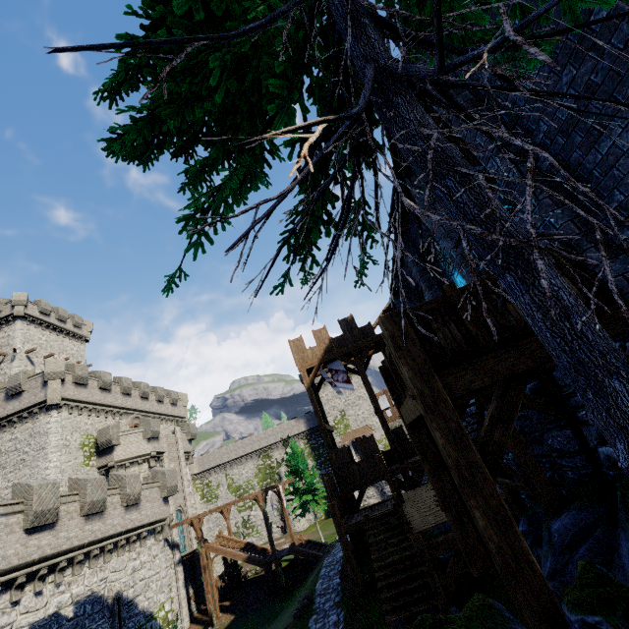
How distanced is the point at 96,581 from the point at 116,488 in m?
4.54

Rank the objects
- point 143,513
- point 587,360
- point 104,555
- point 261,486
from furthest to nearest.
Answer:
point 261,486 > point 143,513 > point 104,555 > point 587,360

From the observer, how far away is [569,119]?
4.23 meters

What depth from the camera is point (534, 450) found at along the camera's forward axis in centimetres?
735

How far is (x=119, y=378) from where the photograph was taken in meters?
35.0

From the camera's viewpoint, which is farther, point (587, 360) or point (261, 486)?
point (261, 486)

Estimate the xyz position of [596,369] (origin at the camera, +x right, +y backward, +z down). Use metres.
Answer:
(1.41, -1.58, 0.27)

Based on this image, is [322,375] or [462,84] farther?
[322,375]

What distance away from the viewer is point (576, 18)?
2154mm

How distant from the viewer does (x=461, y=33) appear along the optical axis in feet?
10.6

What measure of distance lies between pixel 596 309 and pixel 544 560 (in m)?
4.87

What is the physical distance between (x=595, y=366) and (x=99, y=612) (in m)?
24.9

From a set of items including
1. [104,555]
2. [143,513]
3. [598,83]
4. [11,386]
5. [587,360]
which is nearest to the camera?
[587,360]

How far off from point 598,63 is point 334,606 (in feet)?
64.6

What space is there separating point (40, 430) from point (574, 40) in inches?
1438

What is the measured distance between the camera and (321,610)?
48.0ft

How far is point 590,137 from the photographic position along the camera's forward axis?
406 cm

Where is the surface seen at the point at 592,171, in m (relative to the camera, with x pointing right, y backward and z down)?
(3.71, -4.21, -1.91)

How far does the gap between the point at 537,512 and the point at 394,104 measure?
9016 mm

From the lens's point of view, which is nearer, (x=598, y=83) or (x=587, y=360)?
(x=587, y=360)

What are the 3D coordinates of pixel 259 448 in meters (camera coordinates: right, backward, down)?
(-9.67, -55.78, 23.79)

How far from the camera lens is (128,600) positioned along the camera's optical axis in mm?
18266

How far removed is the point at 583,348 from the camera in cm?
161
